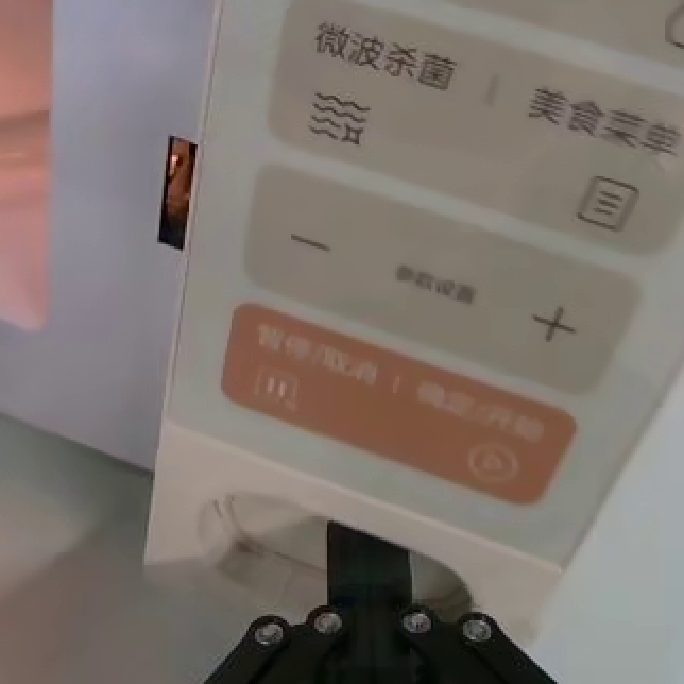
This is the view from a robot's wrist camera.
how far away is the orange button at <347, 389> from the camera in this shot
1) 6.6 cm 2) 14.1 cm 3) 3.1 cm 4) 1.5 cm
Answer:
2) 14.1 cm
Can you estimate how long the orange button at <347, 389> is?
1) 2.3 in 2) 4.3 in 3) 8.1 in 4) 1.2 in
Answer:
1) 2.3 in
